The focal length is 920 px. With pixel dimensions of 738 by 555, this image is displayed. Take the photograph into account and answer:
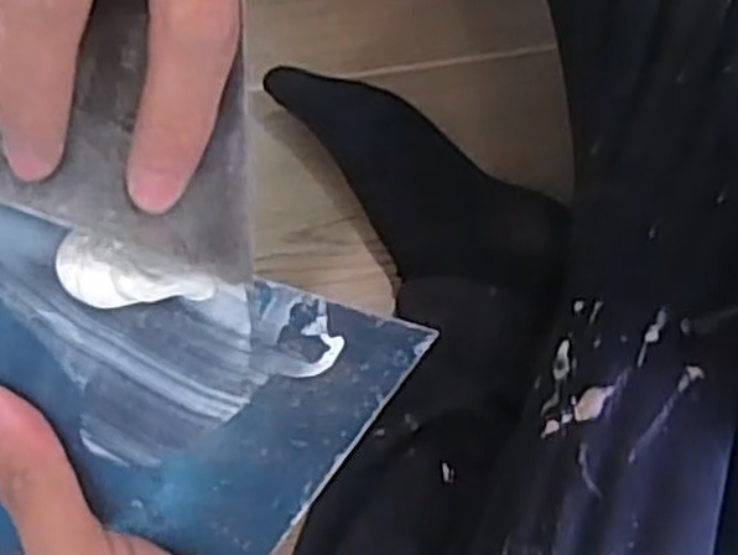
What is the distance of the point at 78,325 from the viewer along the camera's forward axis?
0.26m

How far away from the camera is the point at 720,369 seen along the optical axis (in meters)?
0.46

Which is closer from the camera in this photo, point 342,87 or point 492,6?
point 342,87

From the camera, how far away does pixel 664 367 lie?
0.47m

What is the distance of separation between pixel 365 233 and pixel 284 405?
1.321 ft

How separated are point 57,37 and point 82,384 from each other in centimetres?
10.2

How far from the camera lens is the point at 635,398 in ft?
1.52

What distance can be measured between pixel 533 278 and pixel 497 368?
0.219 feet

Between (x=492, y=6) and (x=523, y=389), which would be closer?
(x=523, y=389)

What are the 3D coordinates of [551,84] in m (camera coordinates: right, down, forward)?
(0.134, -0.141, 0.706)

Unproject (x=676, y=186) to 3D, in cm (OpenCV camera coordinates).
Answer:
(15.9, -4.6, 49.3)

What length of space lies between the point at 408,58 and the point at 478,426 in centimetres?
30.1

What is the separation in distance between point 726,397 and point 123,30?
13.66 inches

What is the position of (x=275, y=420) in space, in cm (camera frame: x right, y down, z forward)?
(-2.7, 4.2, 26.5)

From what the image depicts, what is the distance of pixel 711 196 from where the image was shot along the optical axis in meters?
0.49

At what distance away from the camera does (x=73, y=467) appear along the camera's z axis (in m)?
0.26

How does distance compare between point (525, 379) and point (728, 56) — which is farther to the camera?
point (525, 379)

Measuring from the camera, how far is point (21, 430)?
9.74 inches

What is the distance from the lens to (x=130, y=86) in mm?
241

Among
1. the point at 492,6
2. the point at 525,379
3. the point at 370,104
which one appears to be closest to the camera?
the point at 525,379

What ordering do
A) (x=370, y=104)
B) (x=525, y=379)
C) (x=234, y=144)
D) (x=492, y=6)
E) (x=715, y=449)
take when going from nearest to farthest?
(x=234, y=144) < (x=715, y=449) < (x=525, y=379) < (x=370, y=104) < (x=492, y=6)

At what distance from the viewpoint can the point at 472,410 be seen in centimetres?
55.2

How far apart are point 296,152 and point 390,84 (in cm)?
9.0
